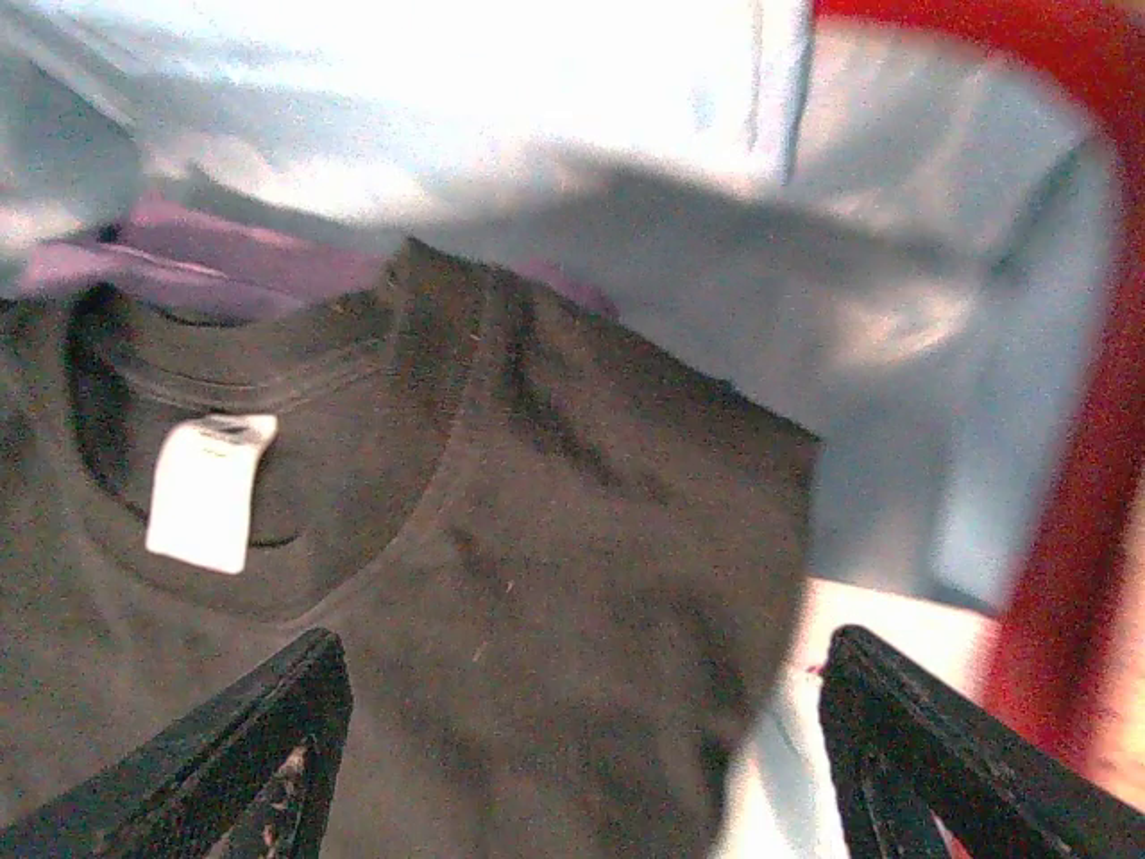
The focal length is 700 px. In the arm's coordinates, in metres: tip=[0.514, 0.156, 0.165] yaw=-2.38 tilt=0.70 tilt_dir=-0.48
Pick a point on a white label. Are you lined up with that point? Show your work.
White label: at (210, 493)
Spot straight below the gripper: (667, 615)
Offset right in the image ≈ -0.133 m
Offset up in the image ≈ 0.031 m
Image right, in the arm's axes = (cos(yaw), sin(yaw)) = (cos(-2.38), sin(-2.38)) = (-0.724, -0.690)
Image up, in the arm's axes = (-sin(yaw), cos(yaw)) = (0.690, -0.724)
Move = offset right · image right + offset up · image up = -0.133 · (-0.724, -0.690) + 0.031 · (0.690, -0.724) = (0.118, 0.069) m
Goal = tip + move = (0.514, 0.156) + (0.118, 0.069) = (0.632, 0.225) m
Length of the move = √(0.118² + 0.069²) = 0.137 m
Lined up (within 0.02 m)? 0.137 ≥ 0.02, so no
